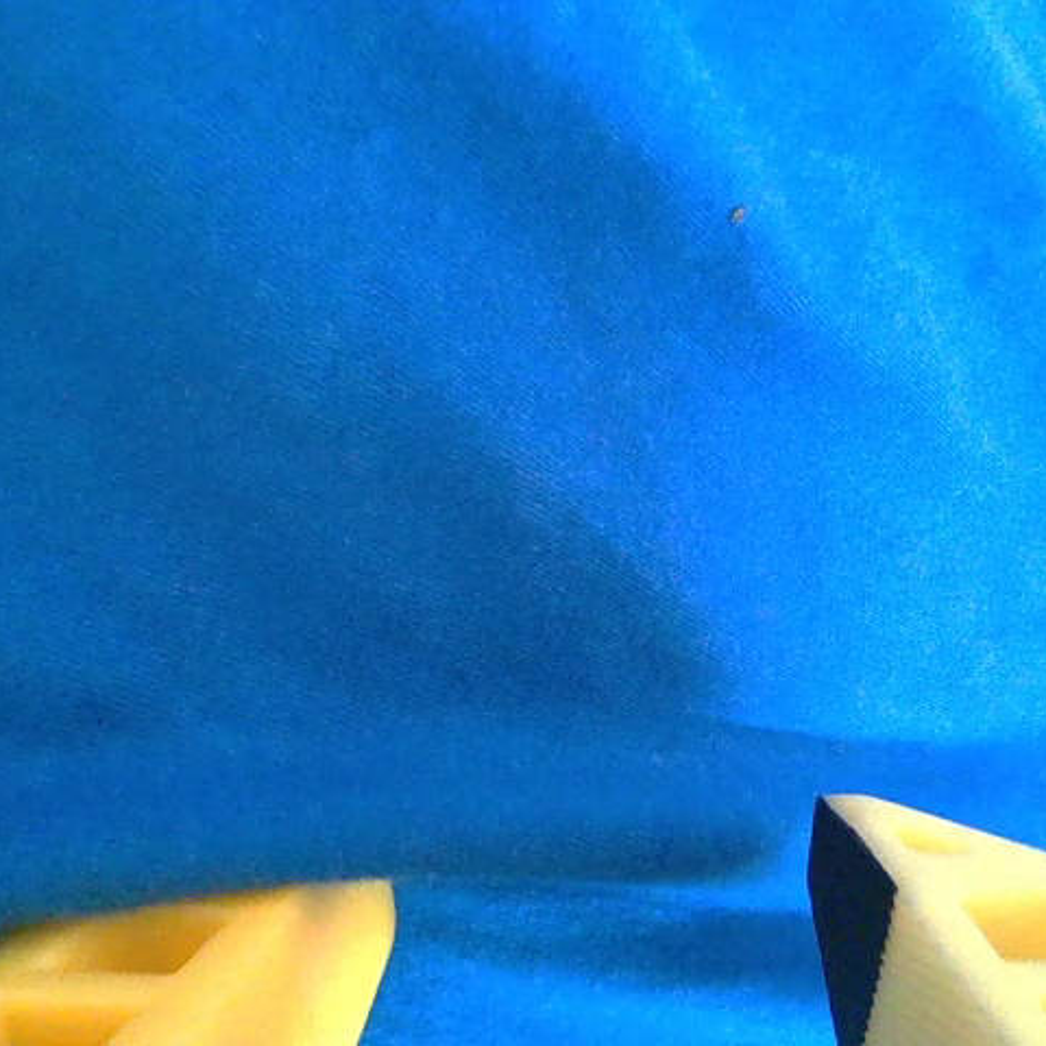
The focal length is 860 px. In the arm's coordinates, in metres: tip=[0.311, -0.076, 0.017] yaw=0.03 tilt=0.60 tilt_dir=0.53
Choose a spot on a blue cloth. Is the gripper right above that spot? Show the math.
Blue cloth: at (545, 393)
Spot straight below the gripper: (576, 833)
Gap right in the image ≈ 0.000 m
Gap up in the image ≈ 0.048 m
Image right, in the arm's axes = (cos(yaw), sin(yaw)) = (cos(0.03), sin(0.03)) = (1.000, 0.030)
Image up, in the arm's axes = (-sin(yaw), cos(yaw)) = (-0.030, 1.000)
Move = gap right × image right + gap up × image up = 0.000 × (1.000, 0.030) + 0.048 × (-0.030, 1.000) = (-0.001, 0.048) m
Goal = tip + move = (0.311, -0.076) + (-0.001, 0.048) = (0.310, -0.028) m
Distance to move = √((-0.001)² + 0.048²) = 0.048 m
Lined up (within 0.02 m)? 0.048 ≥ 0.02, so no
